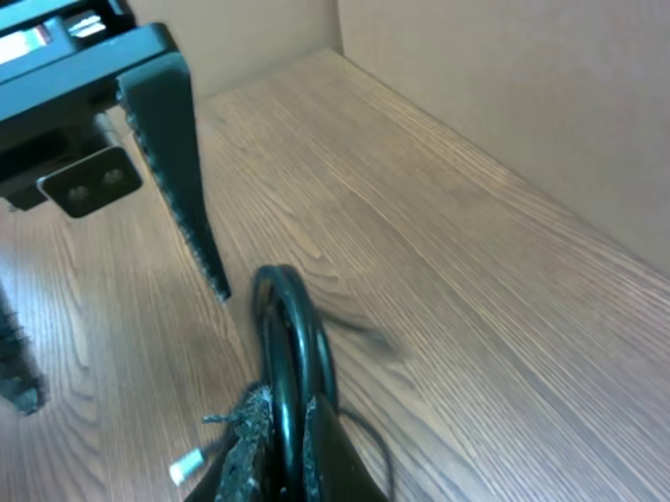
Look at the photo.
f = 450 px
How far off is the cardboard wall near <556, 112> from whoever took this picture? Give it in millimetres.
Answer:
478mm
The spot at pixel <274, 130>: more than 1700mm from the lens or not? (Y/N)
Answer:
N
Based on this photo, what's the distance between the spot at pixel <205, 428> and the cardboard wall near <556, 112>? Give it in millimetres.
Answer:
465mm
